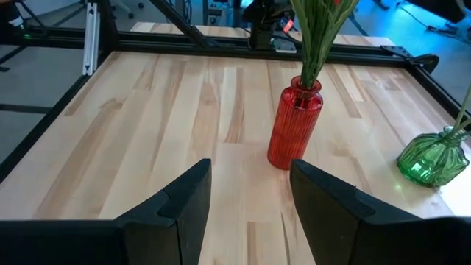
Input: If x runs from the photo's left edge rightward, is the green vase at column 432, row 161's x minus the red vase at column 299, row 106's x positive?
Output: yes
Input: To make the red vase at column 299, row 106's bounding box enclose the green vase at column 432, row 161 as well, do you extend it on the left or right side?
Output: right
